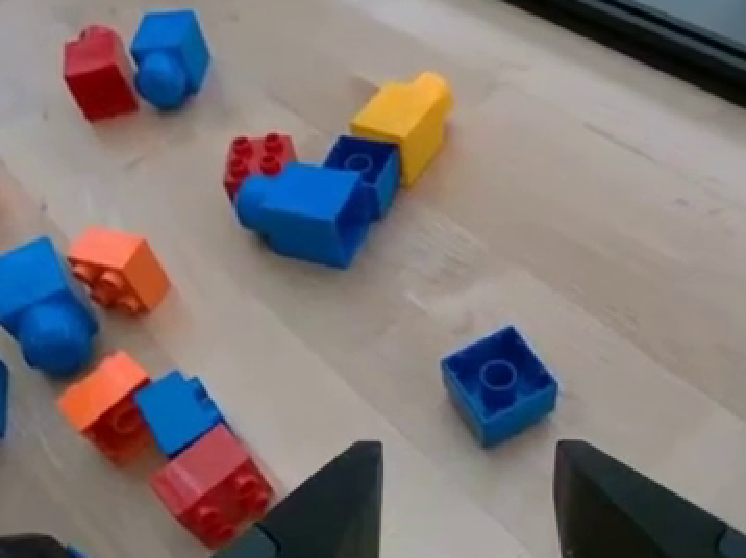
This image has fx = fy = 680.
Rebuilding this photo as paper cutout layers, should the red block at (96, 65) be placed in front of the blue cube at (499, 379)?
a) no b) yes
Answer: a)
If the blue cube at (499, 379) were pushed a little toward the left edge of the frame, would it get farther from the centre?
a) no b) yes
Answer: a)
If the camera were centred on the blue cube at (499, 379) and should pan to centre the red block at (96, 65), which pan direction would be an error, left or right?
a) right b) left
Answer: a)
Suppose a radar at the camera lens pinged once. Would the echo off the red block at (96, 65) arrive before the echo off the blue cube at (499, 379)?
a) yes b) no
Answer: b)
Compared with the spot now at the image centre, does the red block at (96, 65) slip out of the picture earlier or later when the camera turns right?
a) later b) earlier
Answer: b)
